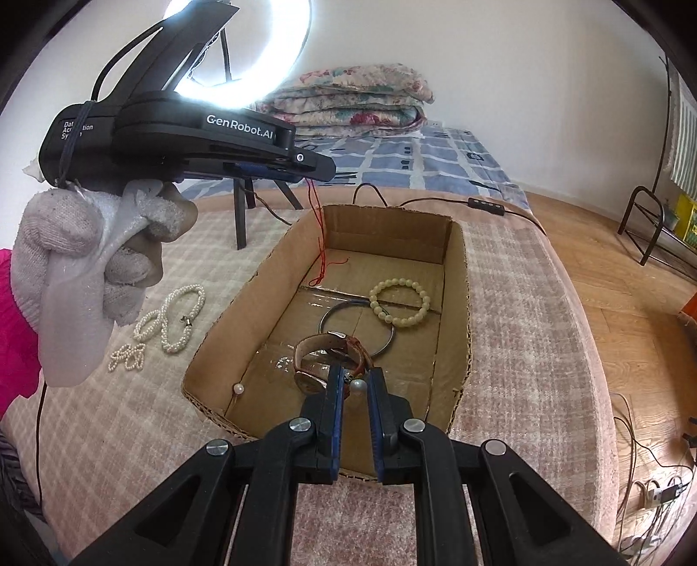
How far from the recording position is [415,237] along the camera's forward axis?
0.30 meters

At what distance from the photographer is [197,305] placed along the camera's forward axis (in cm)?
28.6

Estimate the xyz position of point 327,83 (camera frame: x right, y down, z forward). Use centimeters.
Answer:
(-8.6, -81.7, 74.8)

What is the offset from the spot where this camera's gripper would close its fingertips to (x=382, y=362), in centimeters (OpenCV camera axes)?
(2.5, 1.4, 9.1)

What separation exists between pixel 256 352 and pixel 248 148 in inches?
7.09

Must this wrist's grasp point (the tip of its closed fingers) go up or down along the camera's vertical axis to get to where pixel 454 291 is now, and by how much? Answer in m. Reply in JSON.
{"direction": "up", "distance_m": 0.046}

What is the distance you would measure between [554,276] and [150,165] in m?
0.40

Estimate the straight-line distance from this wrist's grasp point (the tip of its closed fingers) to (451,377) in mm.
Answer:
76

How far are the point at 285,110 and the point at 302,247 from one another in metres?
0.95

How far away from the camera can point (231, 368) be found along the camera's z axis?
0.20 meters

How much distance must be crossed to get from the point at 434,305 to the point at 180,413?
0.873 ft

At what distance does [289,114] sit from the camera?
34.50 inches

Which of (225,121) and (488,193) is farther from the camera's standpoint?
(488,193)

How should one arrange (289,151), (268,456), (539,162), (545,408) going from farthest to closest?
1. (539,162)
2. (545,408)
3. (289,151)
4. (268,456)

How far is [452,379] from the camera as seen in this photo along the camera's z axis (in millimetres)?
162

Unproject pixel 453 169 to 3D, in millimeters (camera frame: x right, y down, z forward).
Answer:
(277, -363, 625)

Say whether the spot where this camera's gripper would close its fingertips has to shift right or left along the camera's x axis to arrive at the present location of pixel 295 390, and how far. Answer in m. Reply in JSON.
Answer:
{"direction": "left", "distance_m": 0.045}

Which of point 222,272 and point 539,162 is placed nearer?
point 222,272

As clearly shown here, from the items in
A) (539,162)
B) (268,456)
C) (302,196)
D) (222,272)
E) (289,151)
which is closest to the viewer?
(268,456)

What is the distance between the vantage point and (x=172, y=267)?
1.176 ft

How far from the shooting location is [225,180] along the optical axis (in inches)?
27.00

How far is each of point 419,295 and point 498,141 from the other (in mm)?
1451

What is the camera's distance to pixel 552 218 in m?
1.05

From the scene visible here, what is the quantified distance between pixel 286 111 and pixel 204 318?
3.271 feet

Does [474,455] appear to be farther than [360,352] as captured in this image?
No

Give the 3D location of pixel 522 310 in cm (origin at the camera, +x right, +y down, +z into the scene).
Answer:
(18.3, 0.8, 24.5)

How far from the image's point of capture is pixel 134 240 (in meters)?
0.10
